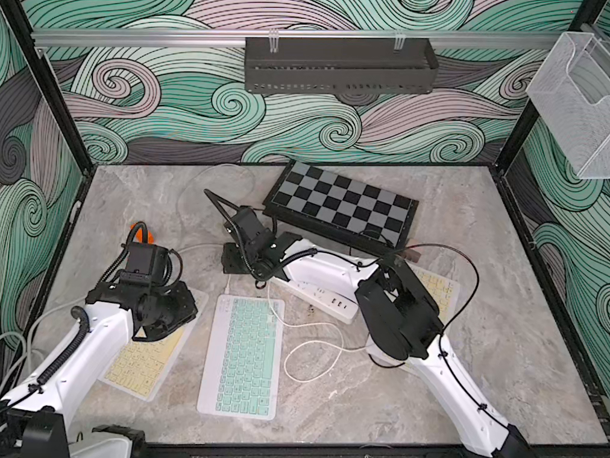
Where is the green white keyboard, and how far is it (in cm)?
(241, 378), 85.5 cm
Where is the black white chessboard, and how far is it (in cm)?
(304, 194), 112.1 cm
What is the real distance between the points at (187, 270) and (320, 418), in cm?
43.3
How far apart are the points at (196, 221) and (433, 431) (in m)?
0.691
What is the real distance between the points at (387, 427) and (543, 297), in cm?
48.1
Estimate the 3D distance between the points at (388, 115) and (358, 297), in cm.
70.2
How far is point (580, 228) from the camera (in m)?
0.979
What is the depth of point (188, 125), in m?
1.193
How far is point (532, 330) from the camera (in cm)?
92.9
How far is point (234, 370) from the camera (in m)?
0.871
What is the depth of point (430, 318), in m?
0.633
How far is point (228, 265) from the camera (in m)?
0.921
